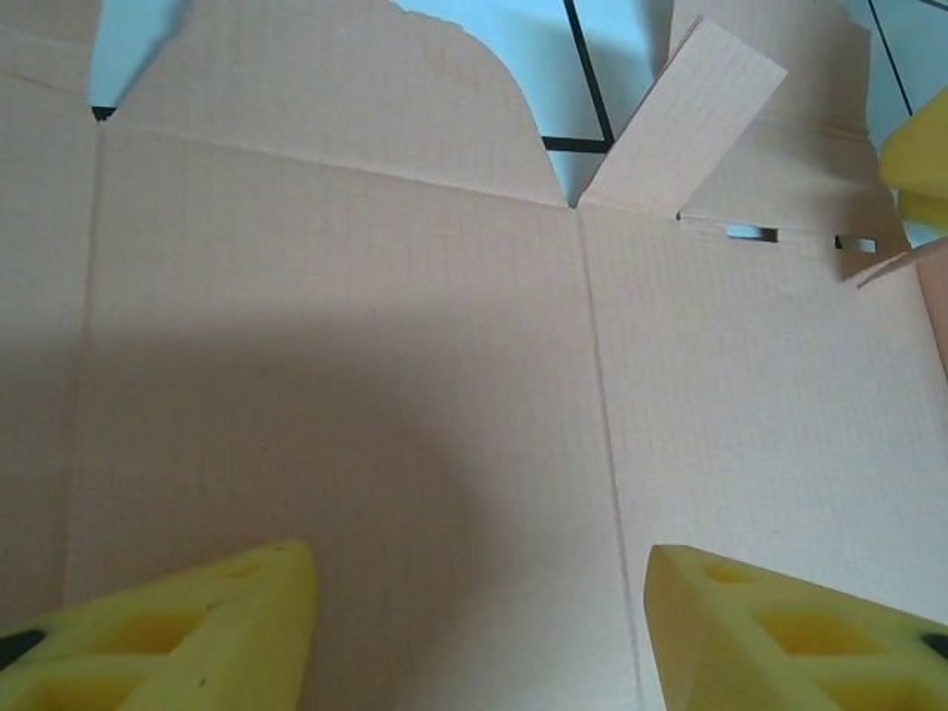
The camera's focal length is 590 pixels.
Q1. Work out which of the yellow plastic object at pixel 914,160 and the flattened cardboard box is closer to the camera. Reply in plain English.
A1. Between the yellow plastic object at pixel 914,160 and the flattened cardboard box, the one closer to the camera is the flattened cardboard box.

